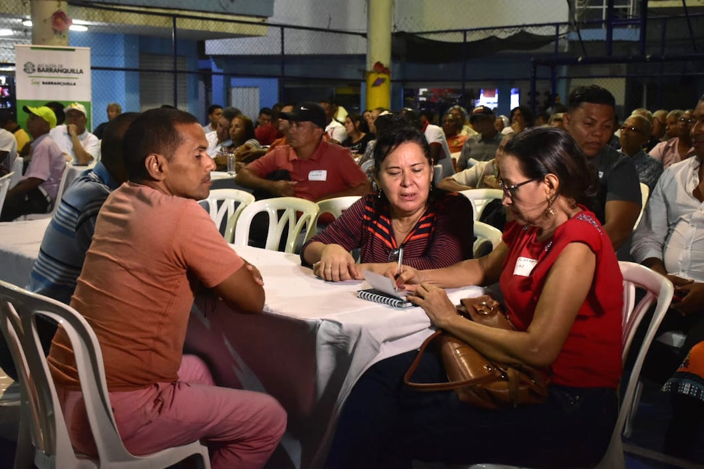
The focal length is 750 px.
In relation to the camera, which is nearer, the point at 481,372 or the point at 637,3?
the point at 481,372

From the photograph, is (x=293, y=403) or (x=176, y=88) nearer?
(x=293, y=403)

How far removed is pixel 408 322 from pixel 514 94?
51.2ft

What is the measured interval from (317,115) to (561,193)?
3.30 meters

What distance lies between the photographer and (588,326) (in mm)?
2088

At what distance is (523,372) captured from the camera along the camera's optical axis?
6.69 ft

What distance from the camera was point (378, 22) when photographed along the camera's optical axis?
535 inches

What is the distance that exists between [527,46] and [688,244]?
38.0 feet

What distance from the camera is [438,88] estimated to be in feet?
57.8

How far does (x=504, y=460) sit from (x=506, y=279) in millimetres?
559

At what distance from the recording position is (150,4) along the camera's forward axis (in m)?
14.5

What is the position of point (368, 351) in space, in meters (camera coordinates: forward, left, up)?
(2.13, -0.05, -0.33)

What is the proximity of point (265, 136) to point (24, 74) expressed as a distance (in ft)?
9.94

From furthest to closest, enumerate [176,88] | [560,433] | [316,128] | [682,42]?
[682,42] → [176,88] → [316,128] → [560,433]

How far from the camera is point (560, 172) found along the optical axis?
2.19 metres

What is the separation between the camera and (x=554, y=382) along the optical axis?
2.12 m

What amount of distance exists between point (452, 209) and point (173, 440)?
137cm

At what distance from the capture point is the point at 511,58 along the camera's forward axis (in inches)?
650

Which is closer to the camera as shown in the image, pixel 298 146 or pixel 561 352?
pixel 561 352

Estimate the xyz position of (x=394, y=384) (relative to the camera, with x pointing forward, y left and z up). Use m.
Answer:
(2.22, -0.12, -0.44)

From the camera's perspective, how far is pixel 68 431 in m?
2.03

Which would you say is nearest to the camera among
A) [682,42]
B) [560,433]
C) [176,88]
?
[560,433]

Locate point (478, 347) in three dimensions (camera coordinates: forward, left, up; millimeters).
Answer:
(2125, -355, -319)
